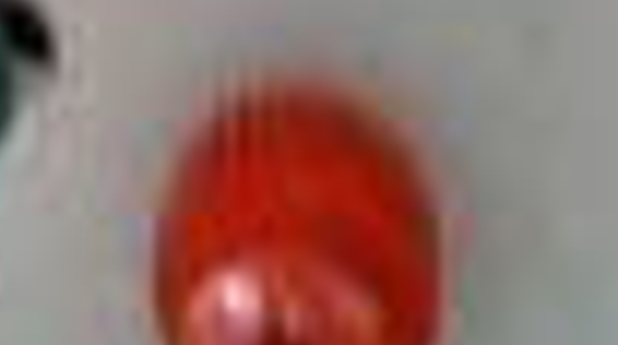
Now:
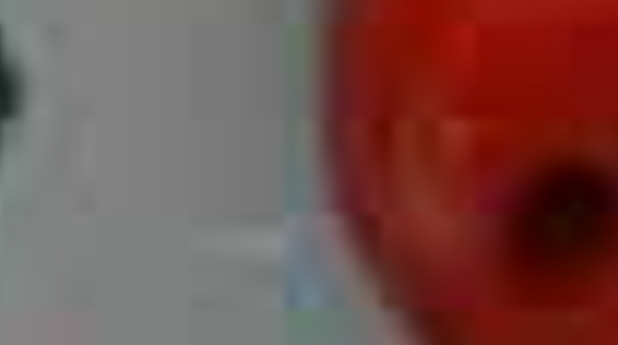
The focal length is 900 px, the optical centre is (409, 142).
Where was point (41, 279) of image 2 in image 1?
[122, 292]
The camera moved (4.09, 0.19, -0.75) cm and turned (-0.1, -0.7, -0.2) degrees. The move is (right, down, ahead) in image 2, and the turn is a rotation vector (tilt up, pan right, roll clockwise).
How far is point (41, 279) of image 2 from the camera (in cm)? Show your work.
Same point in image 1: (122, 292)
Lens distortion: too large to triangulate
Estimated depth ≈ 33.8 cm
